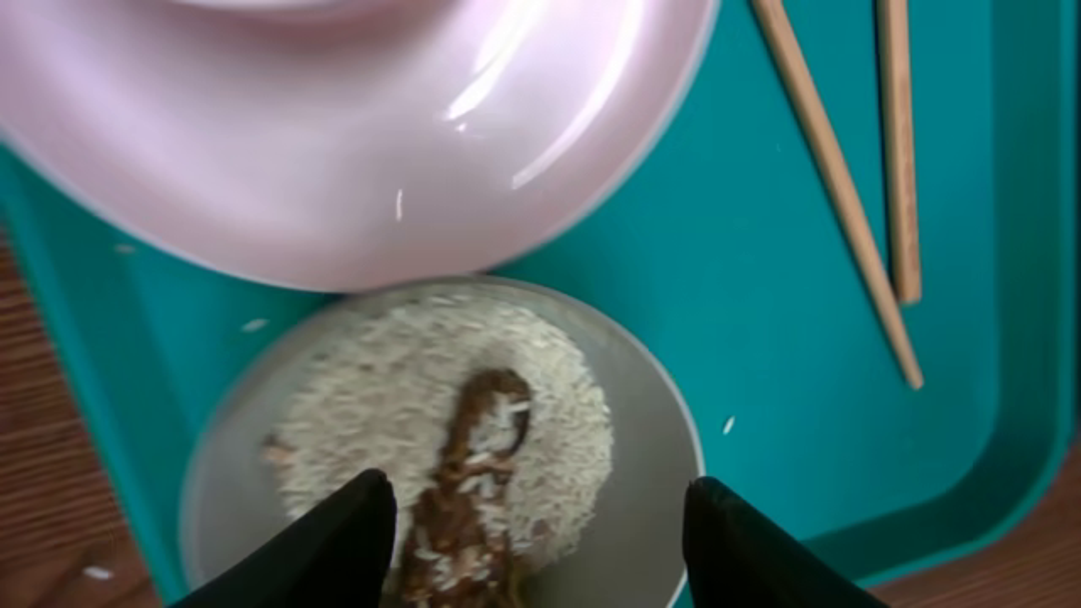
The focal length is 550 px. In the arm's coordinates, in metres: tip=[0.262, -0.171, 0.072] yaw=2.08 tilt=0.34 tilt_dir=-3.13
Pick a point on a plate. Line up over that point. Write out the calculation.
Plate: pixel (340, 151)
Where the gripper would land: (505, 401)
Error right in the picture: about -0.043 m
Error up in the picture: about 0.065 m
Picture right, in the arm's axes = (cos(yaw), sin(yaw)) = (cos(2.08), sin(2.08)) = (-0.487, 0.873)
Picture up, in the arm's axes = (-sin(yaw), cos(yaw)) = (-0.873, -0.487)
Move = error right * picture right + error up * picture up = -0.043 * (-0.487, 0.873) + 0.065 * (-0.873, -0.487) = (-0.036, -0.069) m
Goal = tip + move = (0.262, -0.171) + (-0.036, -0.069) = (0.226, -0.240) m
Distance to move = sqrt((-0.036)^2 + (-0.069)^2) = 0.078 m
Lined up before the move (within 0.02 m)? 0.078 >= 0.02, so no
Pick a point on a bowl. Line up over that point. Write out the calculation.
Bowl: pixel (620, 571)
Where the gripper would land: (505, 401)
Error right in the picture: about 0.033 m
Error up in the picture: about -0.050 m
Picture right, in the arm's axes = (cos(yaw), sin(yaw)) = (cos(2.08), sin(2.08)) = (-0.487, 0.873)
Picture up, in the arm's axes = (-sin(yaw), cos(yaw)) = (-0.873, -0.487)
Move = error right * picture right + error up * picture up = 0.033 * (-0.487, 0.873) + (-0.050) * (-0.873, -0.487) = (0.028, 0.053) m
Goal = tip + move = (0.262, -0.171) + (0.028, 0.053) = (0.290, -0.118) m
Distance to move = sqrt(0.028^2 + 0.053^2) = 0.060 m
Lined up before the move (within 0.02 m)? 0.060 >= 0.02, so no
